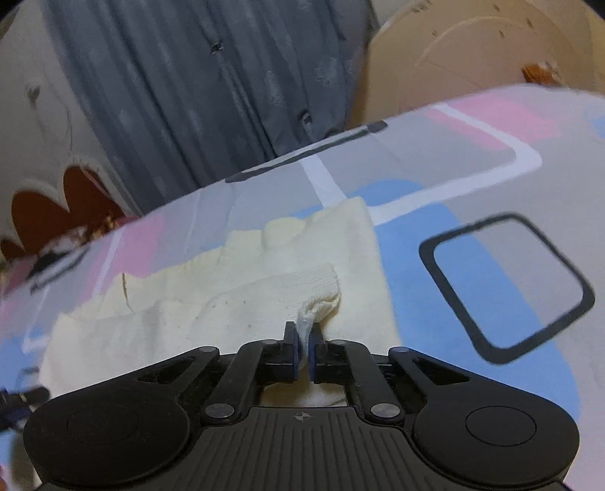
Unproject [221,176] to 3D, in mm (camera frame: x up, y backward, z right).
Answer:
(389, -1221, -364)

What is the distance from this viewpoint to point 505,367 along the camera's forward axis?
11.5 centimetres

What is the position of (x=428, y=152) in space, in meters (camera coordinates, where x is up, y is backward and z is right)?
(0.123, -0.280, 0.145)

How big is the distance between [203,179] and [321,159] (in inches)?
39.68

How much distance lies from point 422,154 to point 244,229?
0.711 ft

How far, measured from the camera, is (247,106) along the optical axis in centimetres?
102.8

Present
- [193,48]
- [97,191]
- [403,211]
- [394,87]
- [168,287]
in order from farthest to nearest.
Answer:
[97,191] → [394,87] → [193,48] → [168,287] → [403,211]

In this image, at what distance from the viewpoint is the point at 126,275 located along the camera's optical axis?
0.297 metres

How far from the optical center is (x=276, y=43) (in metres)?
0.835

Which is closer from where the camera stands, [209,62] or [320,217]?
[320,217]

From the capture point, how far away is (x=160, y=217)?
40.1 cm

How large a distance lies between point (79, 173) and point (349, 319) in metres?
1.582

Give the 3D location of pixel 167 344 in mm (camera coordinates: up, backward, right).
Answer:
(-58, -171, -91)

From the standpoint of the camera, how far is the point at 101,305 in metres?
0.277

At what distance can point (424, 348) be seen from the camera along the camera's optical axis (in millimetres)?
144

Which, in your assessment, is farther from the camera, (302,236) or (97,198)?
(97,198)

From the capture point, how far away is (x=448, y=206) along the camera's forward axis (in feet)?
0.701

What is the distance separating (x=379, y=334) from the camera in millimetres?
149

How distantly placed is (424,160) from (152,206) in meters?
1.313

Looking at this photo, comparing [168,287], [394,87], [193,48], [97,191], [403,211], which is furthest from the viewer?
[97,191]

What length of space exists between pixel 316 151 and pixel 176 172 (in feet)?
3.300

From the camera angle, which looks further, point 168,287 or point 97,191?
point 97,191

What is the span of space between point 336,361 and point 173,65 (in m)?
1.263
